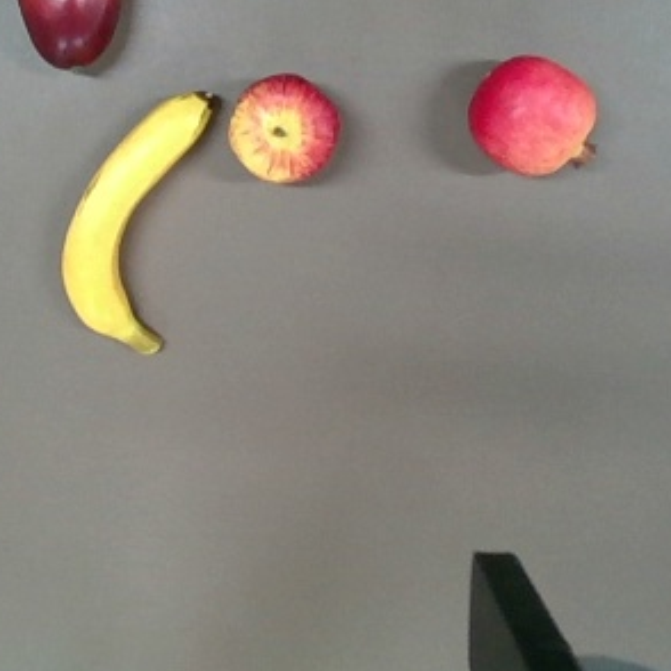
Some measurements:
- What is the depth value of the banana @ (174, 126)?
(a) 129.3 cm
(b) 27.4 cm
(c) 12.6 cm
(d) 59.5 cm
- (d) 59.5 cm
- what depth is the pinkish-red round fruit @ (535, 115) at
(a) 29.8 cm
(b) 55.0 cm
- (b) 55.0 cm
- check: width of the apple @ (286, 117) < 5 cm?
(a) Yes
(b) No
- (b) No
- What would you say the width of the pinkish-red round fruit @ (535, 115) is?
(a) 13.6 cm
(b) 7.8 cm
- (b) 7.8 cm
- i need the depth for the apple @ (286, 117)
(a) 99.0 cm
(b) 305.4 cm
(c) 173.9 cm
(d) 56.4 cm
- (d) 56.4 cm
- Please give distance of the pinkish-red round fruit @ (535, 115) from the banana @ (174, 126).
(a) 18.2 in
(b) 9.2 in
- (b) 9.2 in
